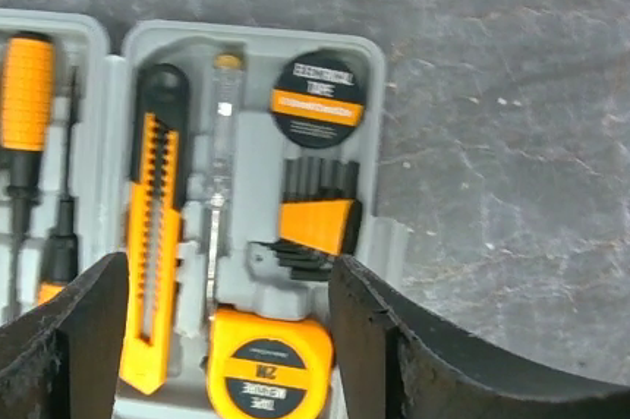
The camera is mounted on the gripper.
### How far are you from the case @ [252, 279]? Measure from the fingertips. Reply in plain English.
Approximately 13.5 cm.

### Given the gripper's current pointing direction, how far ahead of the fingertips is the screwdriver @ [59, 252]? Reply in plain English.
7.8 cm ahead.

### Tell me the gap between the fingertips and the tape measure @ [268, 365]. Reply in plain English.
The tape measure @ [268, 365] is 14.1 cm away.

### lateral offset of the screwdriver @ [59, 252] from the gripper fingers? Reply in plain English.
It's 8.3 cm to the left.

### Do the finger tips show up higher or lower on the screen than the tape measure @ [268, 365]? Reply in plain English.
In the image, the finger tips appear higher than the tape measure @ [268, 365].

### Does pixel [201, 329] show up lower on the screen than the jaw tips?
Yes.

